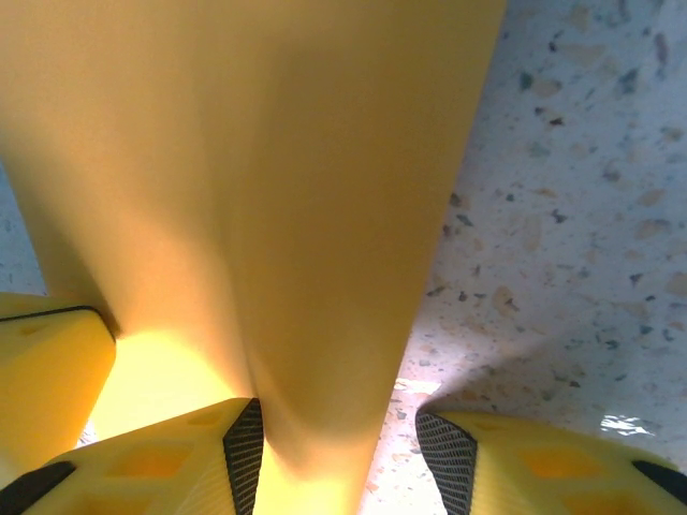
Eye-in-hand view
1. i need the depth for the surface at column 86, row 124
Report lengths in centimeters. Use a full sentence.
The estimated depth of the surface at column 86, row 124 from the camera is 7.5 cm.
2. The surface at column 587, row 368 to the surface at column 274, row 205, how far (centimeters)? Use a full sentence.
Taking depth into account, the surface at column 587, row 368 and the surface at column 274, row 205 are 5.9 cm apart.
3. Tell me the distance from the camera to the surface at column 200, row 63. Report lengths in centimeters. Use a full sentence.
The distance from the camera to the surface at column 200, row 63 is 6.2 cm.
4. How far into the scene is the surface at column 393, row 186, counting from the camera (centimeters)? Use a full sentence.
Along the camera's viewing axis, the surface at column 393, row 186 is 6.2 cm out.
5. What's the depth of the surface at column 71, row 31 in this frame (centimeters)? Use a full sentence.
The range from the camera to the surface at column 71, row 31 is 6.7 cm.
